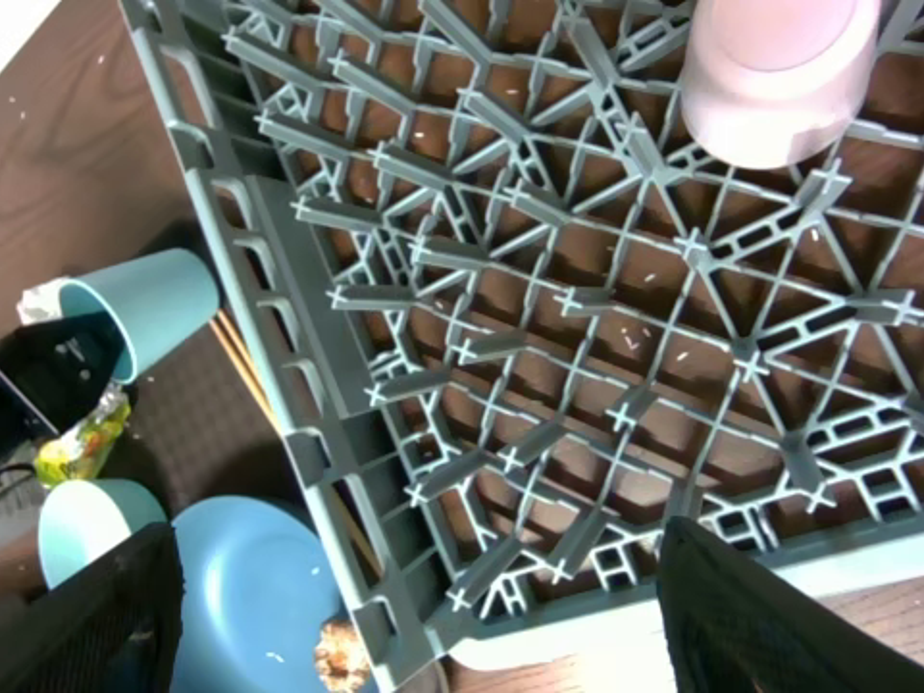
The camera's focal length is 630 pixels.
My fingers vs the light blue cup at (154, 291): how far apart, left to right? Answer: The TCP must translate sideways to align with the light blue cup at (154, 291), by 17.7cm left.
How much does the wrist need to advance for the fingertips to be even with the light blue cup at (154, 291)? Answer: Depth-wise, along the approach, the light blue cup at (154, 291) lies in front of the fingers by 30.8cm.
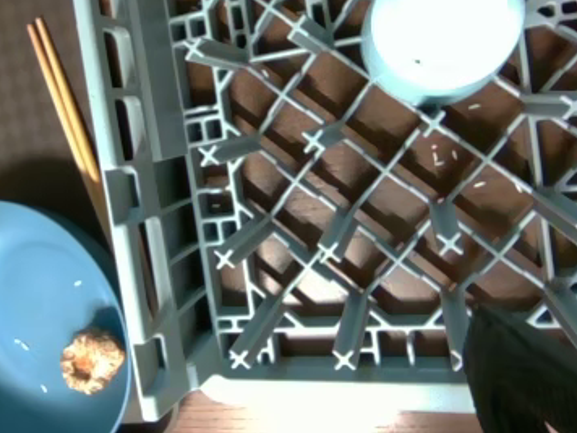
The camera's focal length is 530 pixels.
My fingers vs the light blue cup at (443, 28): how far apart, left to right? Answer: The TCP must translate sideways to align with the light blue cup at (443, 28), by 8.8cm right.
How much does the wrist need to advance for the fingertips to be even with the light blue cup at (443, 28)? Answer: Depth-wise, along the approach, the light blue cup at (443, 28) lies in front of the fingers by 13.8cm.
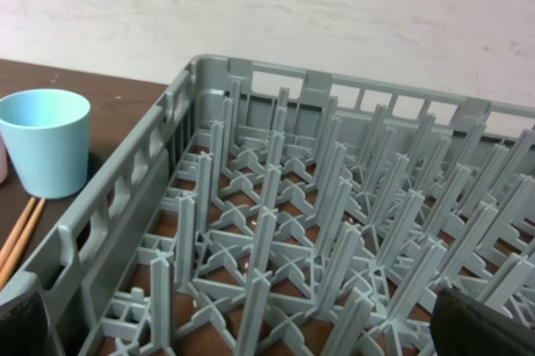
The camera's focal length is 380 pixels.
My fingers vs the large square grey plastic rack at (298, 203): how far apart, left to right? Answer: The TCP must translate sideways to align with the large square grey plastic rack at (298, 203), by 5.7cm right.
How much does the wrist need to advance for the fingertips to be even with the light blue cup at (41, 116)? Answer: Depth-wise, along the approach, the light blue cup at (41, 116) lies in front of the fingers by 27.6cm.
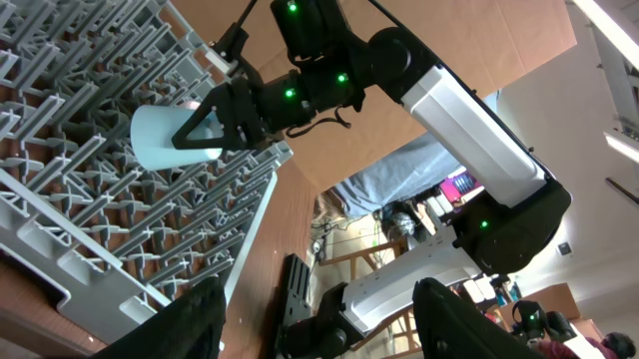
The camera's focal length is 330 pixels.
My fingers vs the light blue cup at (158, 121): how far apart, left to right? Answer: The TCP must translate sideways to align with the light blue cup at (158, 121), by 18.0cm left.
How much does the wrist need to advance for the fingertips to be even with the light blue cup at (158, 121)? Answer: Depth-wise, along the approach, the light blue cup at (158, 121) lies in front of the fingers by 27.5cm.
